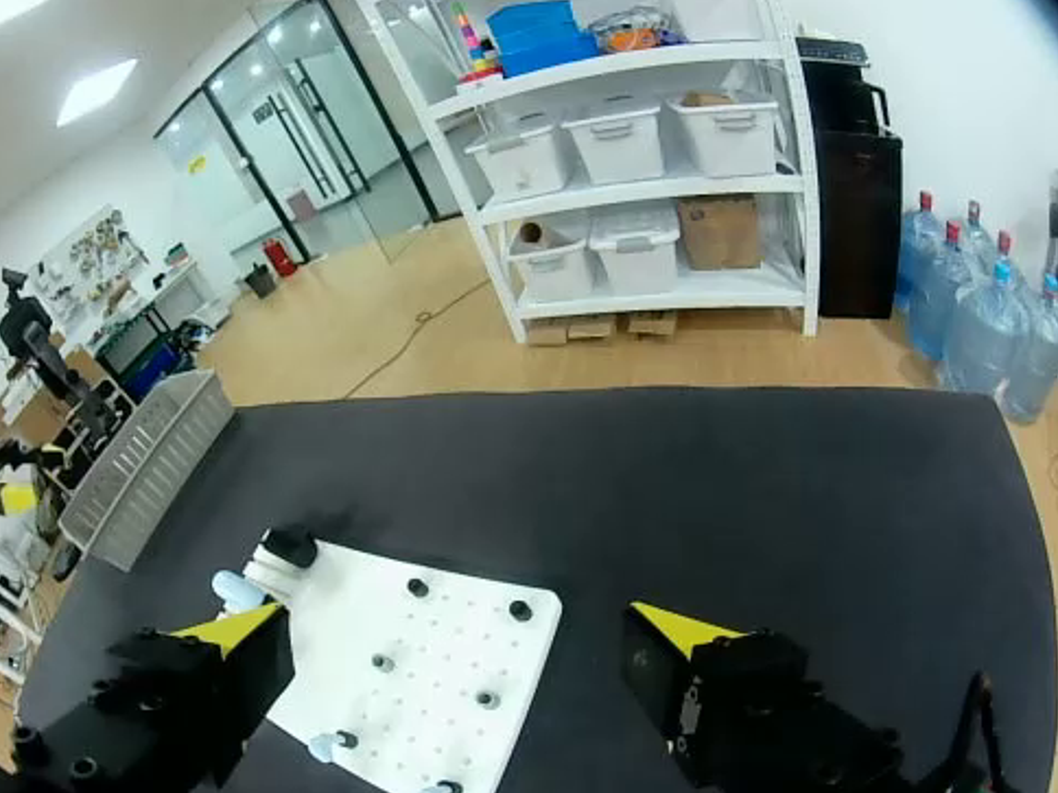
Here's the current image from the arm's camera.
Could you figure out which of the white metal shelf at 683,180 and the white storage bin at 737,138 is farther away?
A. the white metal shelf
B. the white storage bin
A

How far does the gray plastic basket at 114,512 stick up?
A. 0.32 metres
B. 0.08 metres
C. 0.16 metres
B

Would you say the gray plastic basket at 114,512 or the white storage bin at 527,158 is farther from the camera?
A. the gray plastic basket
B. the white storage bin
B

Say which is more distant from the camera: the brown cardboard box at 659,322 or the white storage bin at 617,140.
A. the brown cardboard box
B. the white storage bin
A

